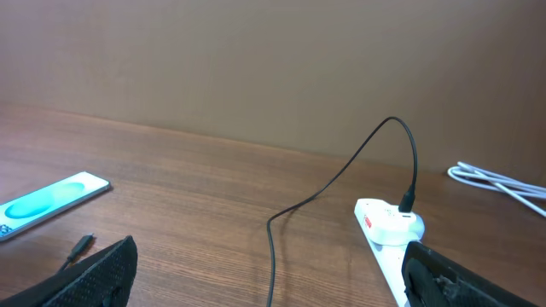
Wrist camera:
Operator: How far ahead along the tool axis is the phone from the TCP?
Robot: about 8.3 inches
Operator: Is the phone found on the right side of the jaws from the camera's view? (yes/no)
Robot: no
